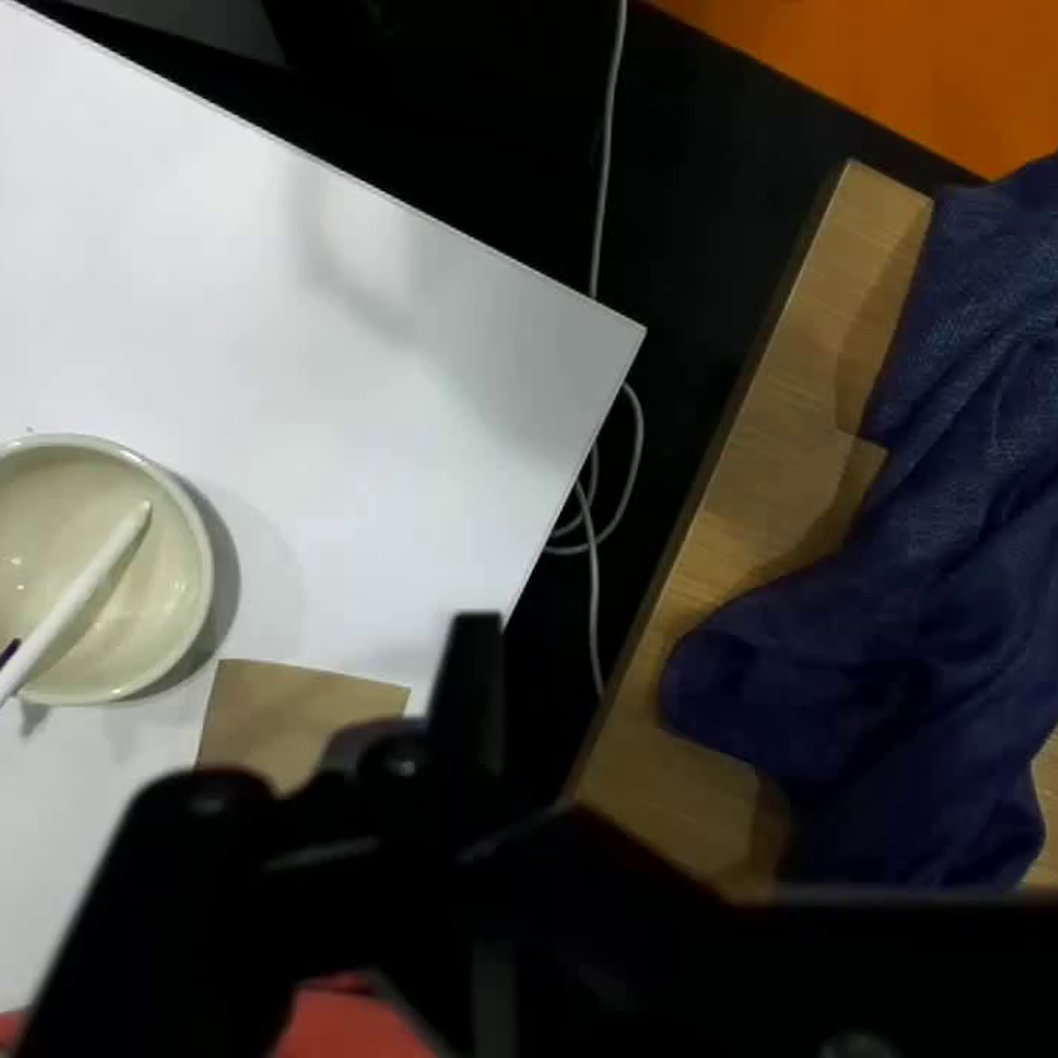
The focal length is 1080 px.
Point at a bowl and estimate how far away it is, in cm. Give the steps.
Location: (33, 504)
Edge pixels: (66, 435), (66, 704)
Size in pixels = 704 − 435 = 269 px
True size ≈ 13.2 cm
Depth = focal length × true size / size in pixels = 1080 × 13.2 / 269 = 53.0 cm
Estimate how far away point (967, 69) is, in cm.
144.4
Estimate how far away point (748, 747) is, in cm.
64.9
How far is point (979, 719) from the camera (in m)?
0.63
